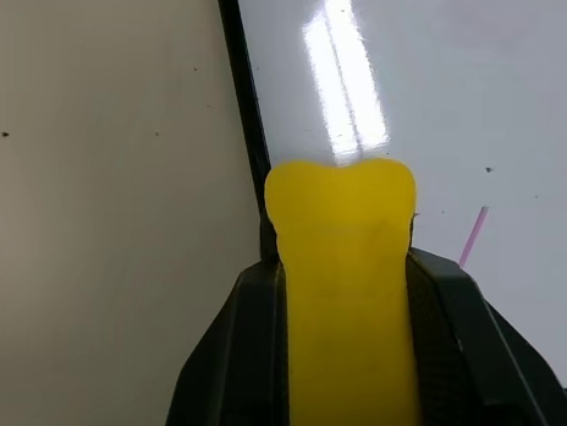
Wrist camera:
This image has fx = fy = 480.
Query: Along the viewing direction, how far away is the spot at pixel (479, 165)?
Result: 4.4in from the camera.
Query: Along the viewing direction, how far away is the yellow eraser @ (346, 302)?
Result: 3.4in from the camera.
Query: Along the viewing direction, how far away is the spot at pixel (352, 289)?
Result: 3.4in from the camera.
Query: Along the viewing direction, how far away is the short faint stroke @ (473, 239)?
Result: 4.3in from the camera.
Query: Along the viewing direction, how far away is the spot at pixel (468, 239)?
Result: 4.3in from the camera.
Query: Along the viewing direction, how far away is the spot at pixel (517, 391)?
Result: 2.4in from the camera.
